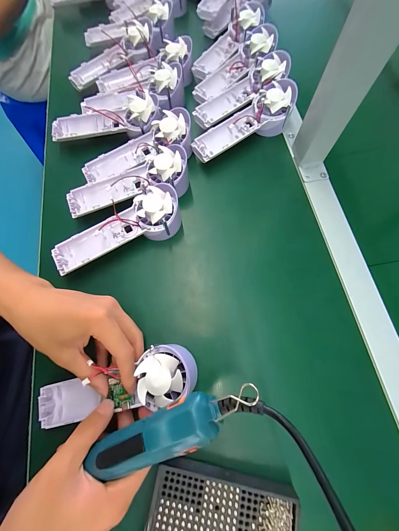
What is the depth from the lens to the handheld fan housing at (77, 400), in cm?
23.9
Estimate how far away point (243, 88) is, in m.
0.345
